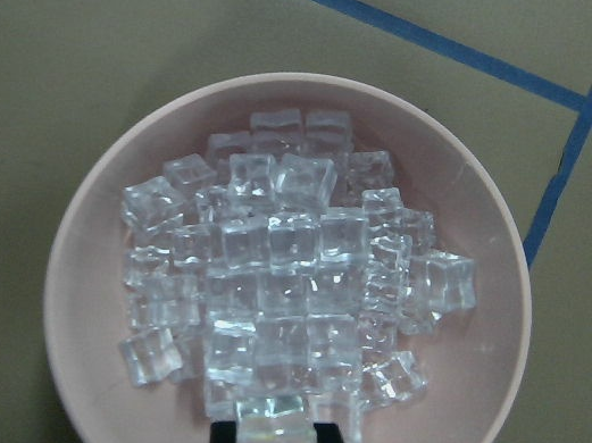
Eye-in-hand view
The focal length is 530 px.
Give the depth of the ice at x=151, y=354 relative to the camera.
That's 26.8 centimeters.

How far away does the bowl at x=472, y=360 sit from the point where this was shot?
Maybe 24.1 centimeters.

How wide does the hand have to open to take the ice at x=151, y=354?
Maybe 2.5 centimeters.

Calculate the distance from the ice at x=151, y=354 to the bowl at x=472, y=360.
15.4 centimeters or so.

